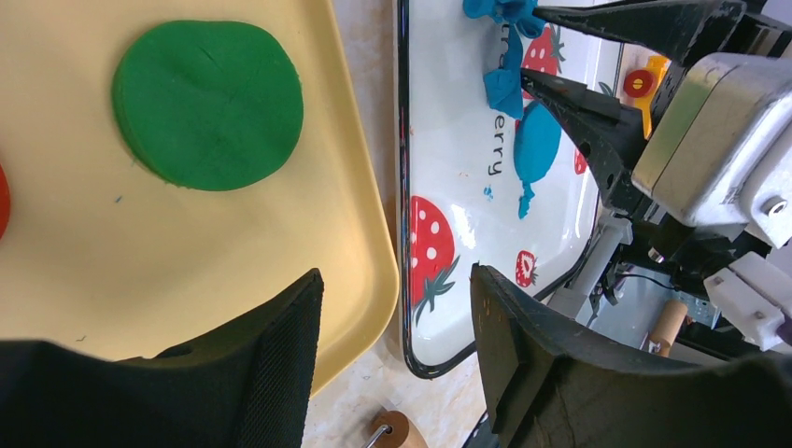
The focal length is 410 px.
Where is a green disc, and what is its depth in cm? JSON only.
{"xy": [207, 93], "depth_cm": 13.6}
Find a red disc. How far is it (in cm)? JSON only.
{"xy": [639, 81], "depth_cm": 40.0}
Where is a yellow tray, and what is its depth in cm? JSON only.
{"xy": [141, 259], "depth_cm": 14.0}
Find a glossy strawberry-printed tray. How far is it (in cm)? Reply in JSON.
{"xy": [499, 210], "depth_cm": 29.7}
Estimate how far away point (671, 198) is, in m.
0.12
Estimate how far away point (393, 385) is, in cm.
26.7
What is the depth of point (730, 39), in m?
0.15
